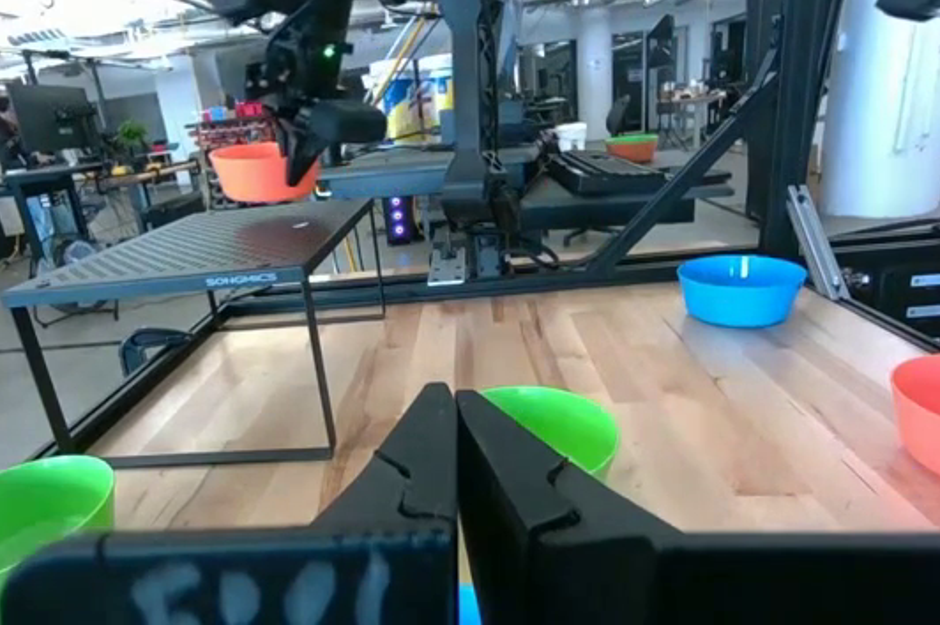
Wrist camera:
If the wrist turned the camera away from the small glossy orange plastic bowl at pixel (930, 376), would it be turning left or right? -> left
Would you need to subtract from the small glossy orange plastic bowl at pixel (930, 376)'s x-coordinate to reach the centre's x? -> yes
